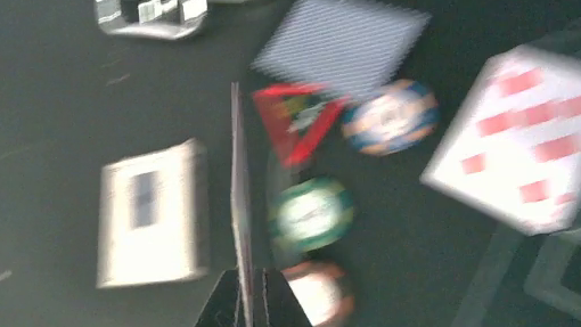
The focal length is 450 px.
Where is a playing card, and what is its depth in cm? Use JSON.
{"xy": [521, 153], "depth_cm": 23.4}
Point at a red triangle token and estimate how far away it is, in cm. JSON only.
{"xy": [297, 119], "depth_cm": 28.7}
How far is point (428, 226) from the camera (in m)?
0.243
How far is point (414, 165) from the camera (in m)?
0.256
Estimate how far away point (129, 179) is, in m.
0.324
